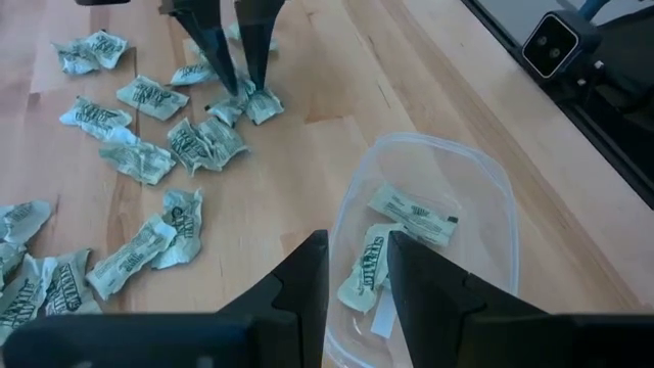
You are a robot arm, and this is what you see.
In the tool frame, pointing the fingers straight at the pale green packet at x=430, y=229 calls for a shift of 6 centimeters to the right and 5 centimeters down.
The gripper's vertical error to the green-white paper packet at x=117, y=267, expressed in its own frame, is 6 centimeters down.
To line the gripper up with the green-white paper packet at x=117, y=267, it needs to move 14 centimeters to the left.
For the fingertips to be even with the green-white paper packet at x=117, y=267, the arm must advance 7 centimeters.
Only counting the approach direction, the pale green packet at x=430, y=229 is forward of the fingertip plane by 11 centimeters.
